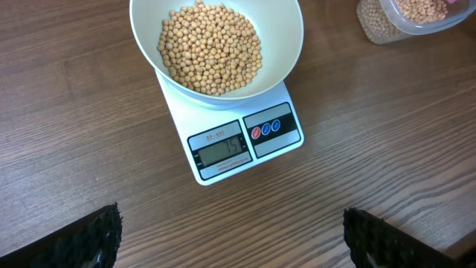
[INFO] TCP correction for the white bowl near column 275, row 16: 42mm to the right, 73mm up
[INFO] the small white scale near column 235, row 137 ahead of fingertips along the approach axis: 196mm
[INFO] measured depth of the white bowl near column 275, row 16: 277mm
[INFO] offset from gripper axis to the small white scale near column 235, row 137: 4mm to the left, 63mm down
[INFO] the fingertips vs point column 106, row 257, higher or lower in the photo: higher
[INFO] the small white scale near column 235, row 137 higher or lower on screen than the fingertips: higher
